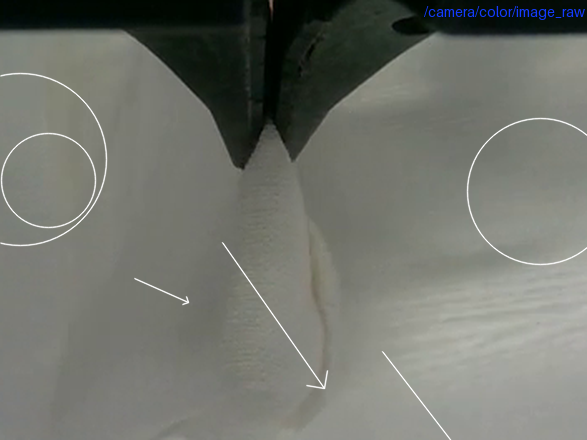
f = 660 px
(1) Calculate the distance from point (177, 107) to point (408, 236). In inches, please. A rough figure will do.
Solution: Looks like 6 inches.
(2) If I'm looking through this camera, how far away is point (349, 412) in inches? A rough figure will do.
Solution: The depth is 13 inches.
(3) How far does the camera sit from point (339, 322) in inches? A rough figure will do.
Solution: Roughly 14 inches from the viewpoint.
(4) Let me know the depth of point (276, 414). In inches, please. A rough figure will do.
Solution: Estimated at 13 inches.
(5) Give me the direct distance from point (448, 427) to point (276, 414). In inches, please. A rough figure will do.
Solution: I get 3 inches.
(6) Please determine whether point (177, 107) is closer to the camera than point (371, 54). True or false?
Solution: False.
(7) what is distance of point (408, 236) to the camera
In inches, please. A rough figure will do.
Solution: 14 inches, roughly.
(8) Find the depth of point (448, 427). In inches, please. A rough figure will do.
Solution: About 13 inches from the camera.
